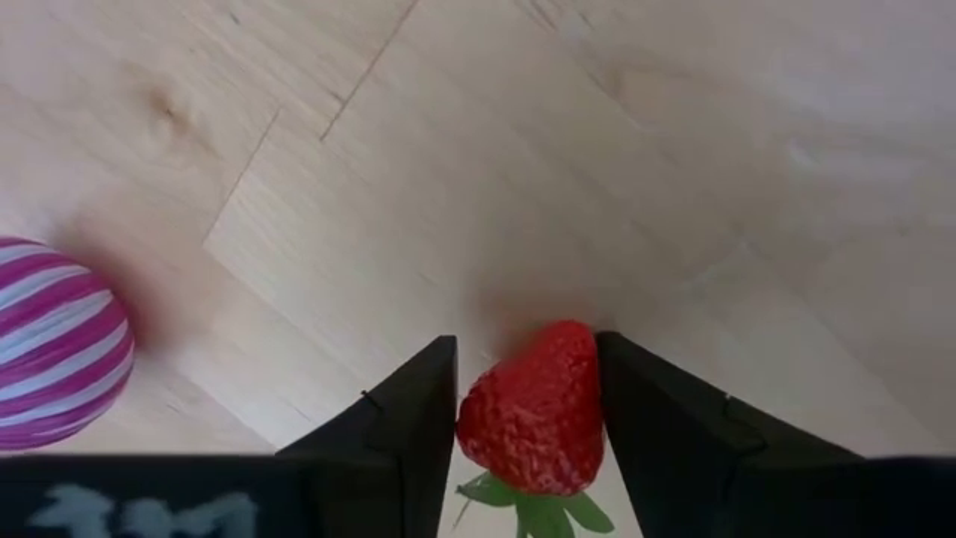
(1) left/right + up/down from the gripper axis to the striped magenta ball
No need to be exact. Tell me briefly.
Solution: 11 cm to the left and 0 cm up, roughly.
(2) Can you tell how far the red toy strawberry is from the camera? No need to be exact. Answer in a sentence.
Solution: The camera is 9 cm from the red toy strawberry.
